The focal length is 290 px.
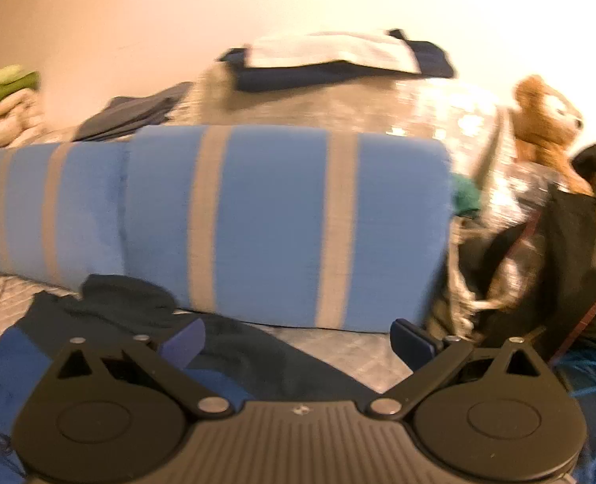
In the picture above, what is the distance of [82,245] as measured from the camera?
482 mm

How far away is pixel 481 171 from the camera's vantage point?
52.7 cm

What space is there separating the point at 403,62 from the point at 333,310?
1.499 feet

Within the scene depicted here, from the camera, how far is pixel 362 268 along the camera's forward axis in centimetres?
45.6

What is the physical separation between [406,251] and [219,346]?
0.331 m

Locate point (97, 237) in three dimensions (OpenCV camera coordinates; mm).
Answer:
(-399, -12, 489)

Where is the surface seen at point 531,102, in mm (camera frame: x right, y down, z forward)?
(575, -352, 494)

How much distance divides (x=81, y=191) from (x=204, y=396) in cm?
60.4

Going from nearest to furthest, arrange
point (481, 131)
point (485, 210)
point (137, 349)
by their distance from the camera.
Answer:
point (137, 349)
point (485, 210)
point (481, 131)

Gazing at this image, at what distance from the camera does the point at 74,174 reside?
0.468 metres

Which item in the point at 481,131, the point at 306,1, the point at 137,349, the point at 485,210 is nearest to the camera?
the point at 137,349

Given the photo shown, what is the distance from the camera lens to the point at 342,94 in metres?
0.496

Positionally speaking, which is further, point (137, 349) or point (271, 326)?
point (271, 326)

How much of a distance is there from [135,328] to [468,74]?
3.133 feet

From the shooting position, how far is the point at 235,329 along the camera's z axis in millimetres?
446

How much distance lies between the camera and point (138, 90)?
0.682 meters

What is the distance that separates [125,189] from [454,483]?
22.76 inches

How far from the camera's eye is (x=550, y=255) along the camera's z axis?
335 mm

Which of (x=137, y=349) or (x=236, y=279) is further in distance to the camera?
(x=236, y=279)

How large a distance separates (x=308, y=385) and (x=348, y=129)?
1.477 ft

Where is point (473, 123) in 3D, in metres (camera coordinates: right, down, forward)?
(0.358, -0.247, 0.491)

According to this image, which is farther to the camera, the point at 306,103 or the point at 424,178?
the point at 306,103

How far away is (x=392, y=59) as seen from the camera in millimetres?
431
